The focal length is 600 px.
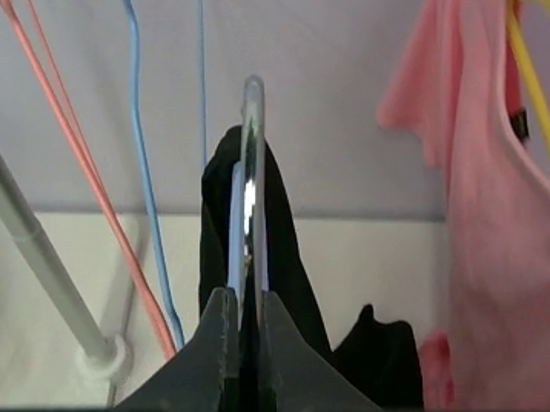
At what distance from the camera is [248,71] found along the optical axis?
0.568 meters

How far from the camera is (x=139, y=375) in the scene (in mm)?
636

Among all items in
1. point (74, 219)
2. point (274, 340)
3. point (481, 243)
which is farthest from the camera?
point (74, 219)

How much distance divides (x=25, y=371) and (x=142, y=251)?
0.188 meters

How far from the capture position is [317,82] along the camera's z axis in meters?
0.571

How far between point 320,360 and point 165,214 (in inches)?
26.94

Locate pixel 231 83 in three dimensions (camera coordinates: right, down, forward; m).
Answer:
(-0.042, -0.117, 0.583)

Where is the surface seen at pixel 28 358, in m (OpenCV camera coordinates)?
(-0.278, 0.172, 0.663)

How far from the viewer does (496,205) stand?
322 millimetres

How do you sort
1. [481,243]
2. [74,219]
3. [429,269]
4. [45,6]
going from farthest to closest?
[74,219], [429,269], [45,6], [481,243]

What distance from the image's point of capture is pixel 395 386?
0.594 m

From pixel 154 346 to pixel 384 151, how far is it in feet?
1.071

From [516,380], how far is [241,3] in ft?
1.195

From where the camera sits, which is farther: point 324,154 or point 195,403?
point 324,154

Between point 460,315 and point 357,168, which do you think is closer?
point 460,315

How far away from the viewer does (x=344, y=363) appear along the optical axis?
0.616 metres

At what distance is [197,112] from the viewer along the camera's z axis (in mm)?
619

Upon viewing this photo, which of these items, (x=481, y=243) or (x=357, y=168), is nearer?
(x=481, y=243)

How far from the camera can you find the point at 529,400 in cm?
28.3

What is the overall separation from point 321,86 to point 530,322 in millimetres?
346

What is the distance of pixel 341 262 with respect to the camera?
2.292ft

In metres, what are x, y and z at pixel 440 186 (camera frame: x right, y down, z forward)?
(0.182, -0.021, 0.672)

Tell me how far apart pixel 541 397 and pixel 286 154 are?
42.4cm
